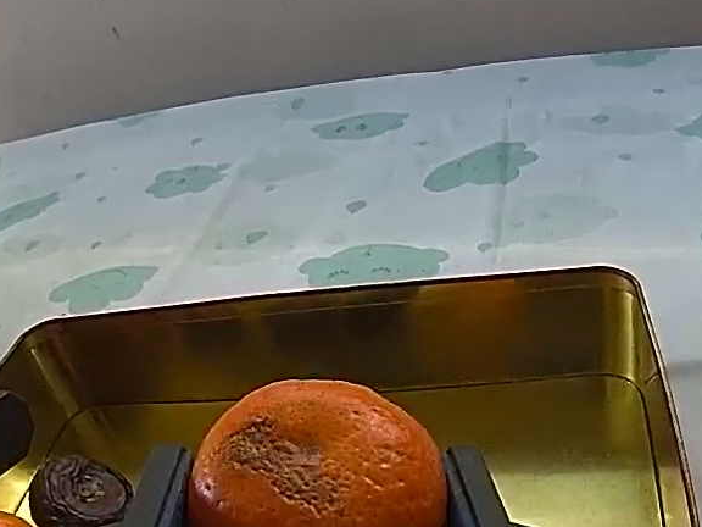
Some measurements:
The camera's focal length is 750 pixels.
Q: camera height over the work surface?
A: Approximately 19.0 centimetres.
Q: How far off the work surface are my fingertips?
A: Approximately 9.3 centimetres.
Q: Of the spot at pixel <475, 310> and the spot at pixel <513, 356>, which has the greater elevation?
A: The spot at pixel <475, 310>.
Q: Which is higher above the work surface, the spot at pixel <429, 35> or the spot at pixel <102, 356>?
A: The spot at pixel <102, 356>.
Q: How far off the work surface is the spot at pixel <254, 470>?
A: Approximately 11.6 centimetres.
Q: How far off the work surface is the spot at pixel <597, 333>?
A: Approximately 2.5 centimetres.
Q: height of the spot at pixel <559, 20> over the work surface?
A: Approximately 0.0 centimetres.
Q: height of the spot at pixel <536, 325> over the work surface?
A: Approximately 2.9 centimetres.
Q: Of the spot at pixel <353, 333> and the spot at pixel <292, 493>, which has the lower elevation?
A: The spot at pixel <353, 333>.
